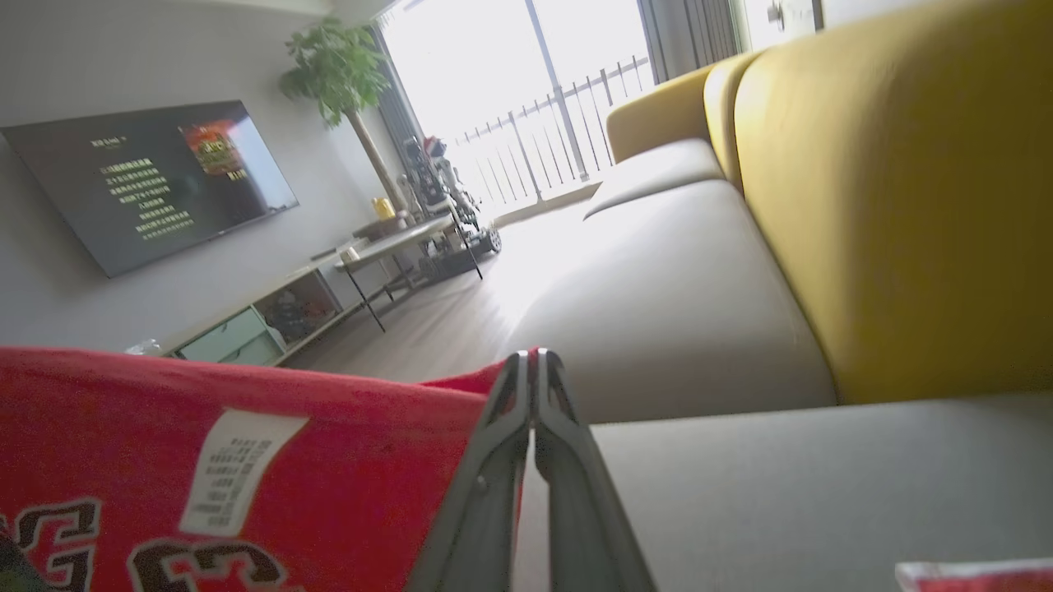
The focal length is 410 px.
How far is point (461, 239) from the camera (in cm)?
320.1
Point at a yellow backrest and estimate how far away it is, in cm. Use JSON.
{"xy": [888, 206], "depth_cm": 39.8}
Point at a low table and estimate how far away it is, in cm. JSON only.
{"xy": [403, 238], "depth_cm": 245.5}
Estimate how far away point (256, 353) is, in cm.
221.3
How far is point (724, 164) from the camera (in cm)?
158.8
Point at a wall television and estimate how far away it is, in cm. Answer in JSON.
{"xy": [147, 182], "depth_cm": 211.6}
